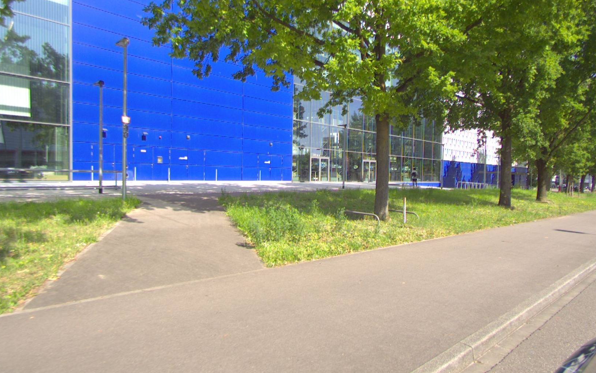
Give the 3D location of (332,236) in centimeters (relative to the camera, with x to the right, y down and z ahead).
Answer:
(70, 98, 751)

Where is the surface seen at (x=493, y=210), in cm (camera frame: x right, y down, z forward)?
(845, 100, 1627)

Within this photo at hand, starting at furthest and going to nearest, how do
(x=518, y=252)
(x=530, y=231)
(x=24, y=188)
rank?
(x=24, y=188)
(x=530, y=231)
(x=518, y=252)

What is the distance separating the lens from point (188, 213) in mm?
9580

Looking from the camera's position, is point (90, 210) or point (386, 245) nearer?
point (386, 245)

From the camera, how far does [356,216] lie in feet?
41.4

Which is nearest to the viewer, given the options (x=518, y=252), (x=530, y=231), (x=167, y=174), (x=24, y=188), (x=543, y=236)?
(x=518, y=252)

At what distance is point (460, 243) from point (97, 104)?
1976 cm

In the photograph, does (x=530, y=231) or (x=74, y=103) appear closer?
(x=530, y=231)

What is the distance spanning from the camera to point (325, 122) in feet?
111

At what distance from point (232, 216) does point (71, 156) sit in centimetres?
1505

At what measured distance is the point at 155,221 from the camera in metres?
8.11

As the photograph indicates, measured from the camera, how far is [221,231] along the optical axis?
772cm

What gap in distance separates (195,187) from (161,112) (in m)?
6.96

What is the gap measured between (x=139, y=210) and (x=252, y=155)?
18541mm

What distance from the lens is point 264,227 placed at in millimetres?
6612

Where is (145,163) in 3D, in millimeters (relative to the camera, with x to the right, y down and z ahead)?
(-9441, -1367, 22078)

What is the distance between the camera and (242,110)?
27.1 metres

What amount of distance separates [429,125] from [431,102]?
4.74 feet

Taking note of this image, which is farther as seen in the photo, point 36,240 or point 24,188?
point 24,188

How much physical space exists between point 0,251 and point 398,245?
277 inches

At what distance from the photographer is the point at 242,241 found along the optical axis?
692 centimetres

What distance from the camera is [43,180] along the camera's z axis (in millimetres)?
18348
